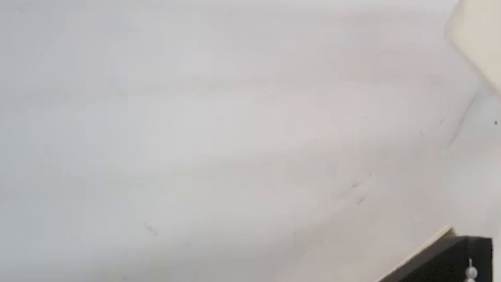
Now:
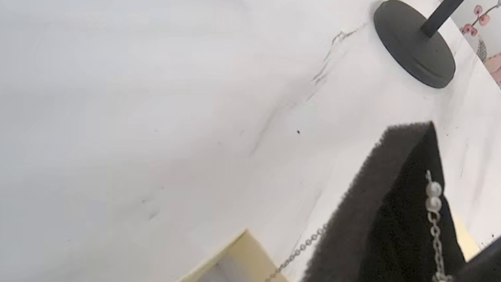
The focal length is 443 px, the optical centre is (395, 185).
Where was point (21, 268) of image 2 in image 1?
[258, 240]
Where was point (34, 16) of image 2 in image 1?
[274, 7]
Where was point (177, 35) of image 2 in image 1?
[387, 20]
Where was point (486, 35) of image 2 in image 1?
out of view
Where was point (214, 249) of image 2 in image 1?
[412, 240]
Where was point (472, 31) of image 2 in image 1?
out of view
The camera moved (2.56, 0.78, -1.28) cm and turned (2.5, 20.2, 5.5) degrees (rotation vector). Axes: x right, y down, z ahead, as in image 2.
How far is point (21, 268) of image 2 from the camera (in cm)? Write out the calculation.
In image 1: (258, 240)
Lens distortion: small
Without the rotation = (258, 240) rotated by (-2.5, -20.2, -5.5) degrees = (64, 297)
Shift in x = 64 - 21 = 43 px
Pixels from centre = 64 - 395 = -331 px
Depth = (focal length * move right - pixels from centre * move ahead) / shift = (443 * 2.56 - (-331) * (-1.28)) / 43 = (1134.08 - 423.68) / 43 = 710.4 / 43 = 16.5 cm
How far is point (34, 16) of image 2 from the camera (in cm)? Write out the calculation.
In image 1: (274, 7)
Lens distortion: small, but non-square pixels can throw off triangulation
Depth by eye ~ 22.3 cm
